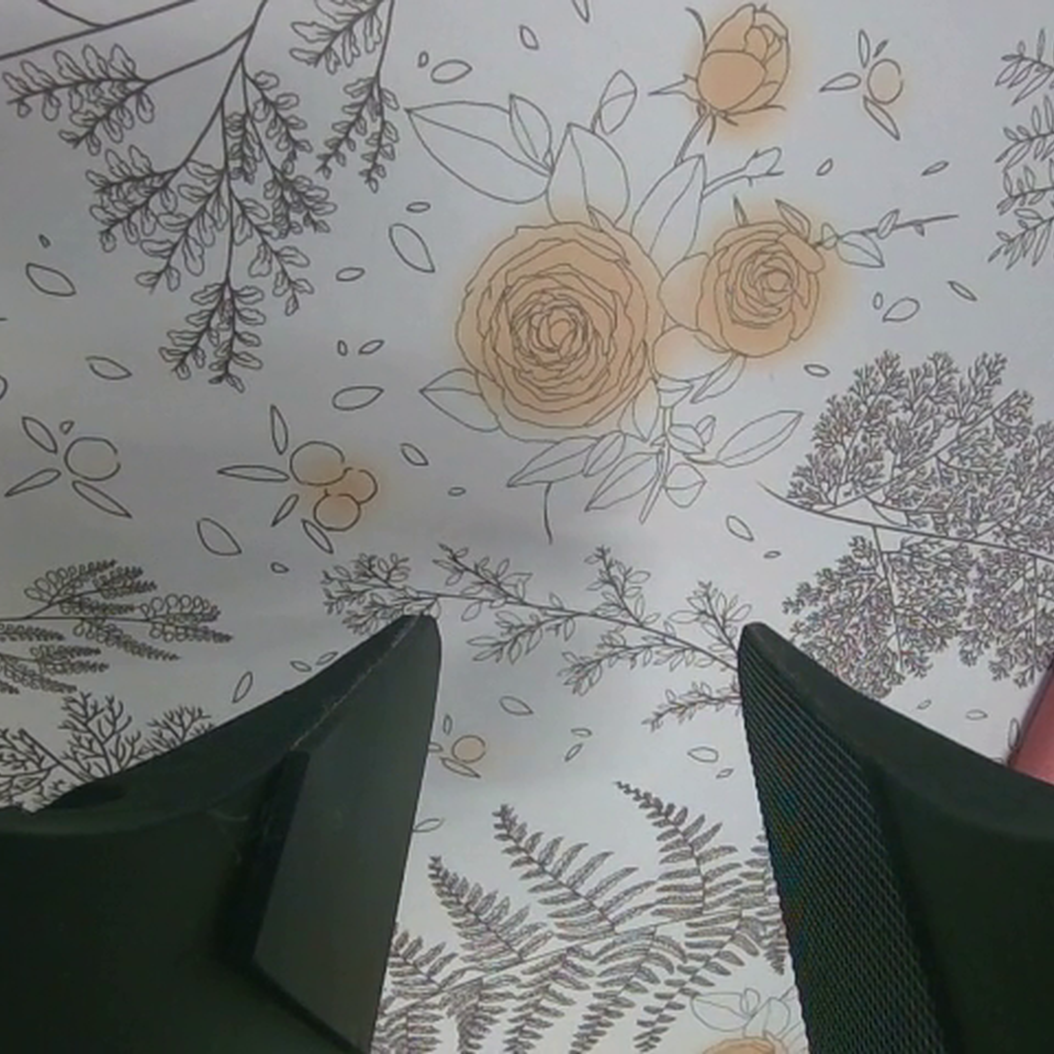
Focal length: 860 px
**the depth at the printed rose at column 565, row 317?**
Around 160 mm.

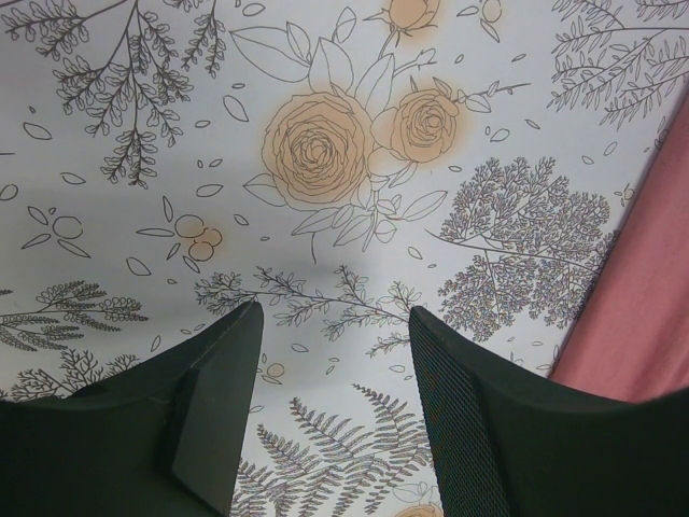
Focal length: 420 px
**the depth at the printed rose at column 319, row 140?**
Around 145 mm.

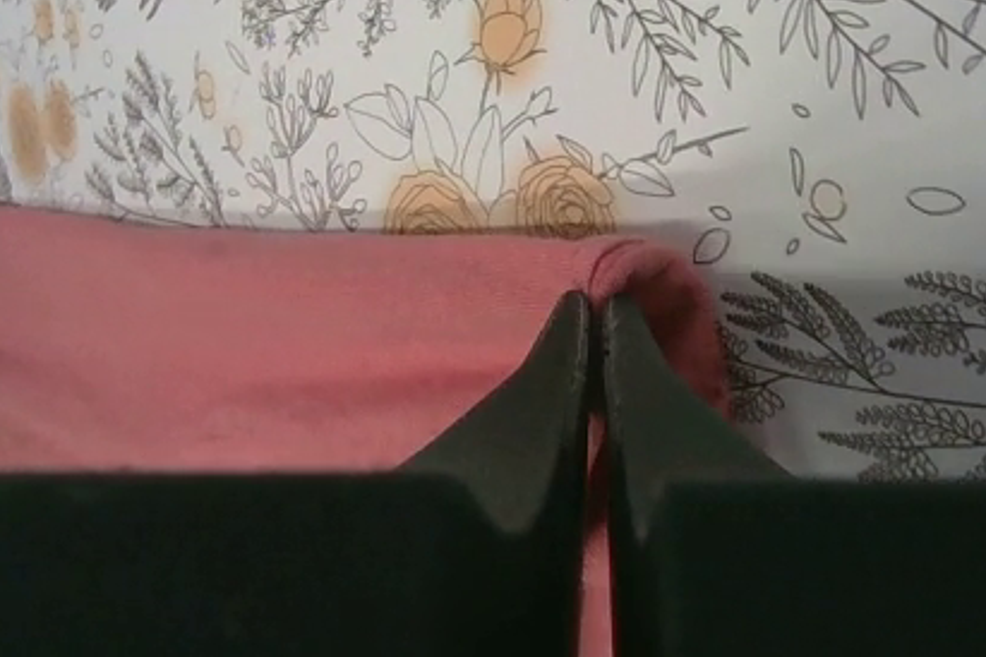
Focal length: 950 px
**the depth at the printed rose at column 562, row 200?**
Around 178 mm.

